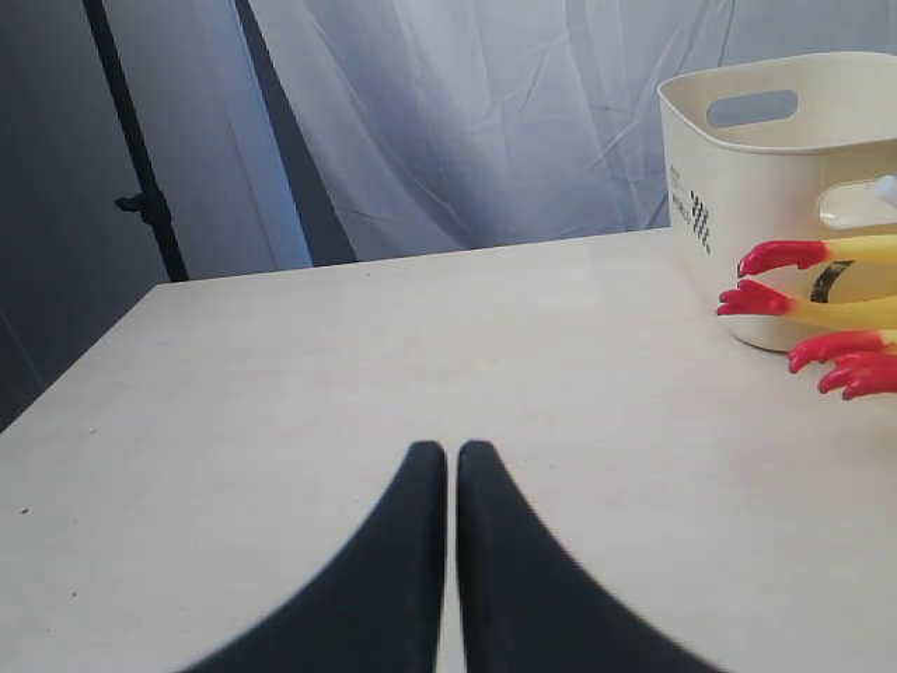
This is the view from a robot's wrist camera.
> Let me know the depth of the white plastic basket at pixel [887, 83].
Roughly 53.0 cm from the viewpoint.
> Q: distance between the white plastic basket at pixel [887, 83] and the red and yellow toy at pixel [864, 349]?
roughly 30.6 cm
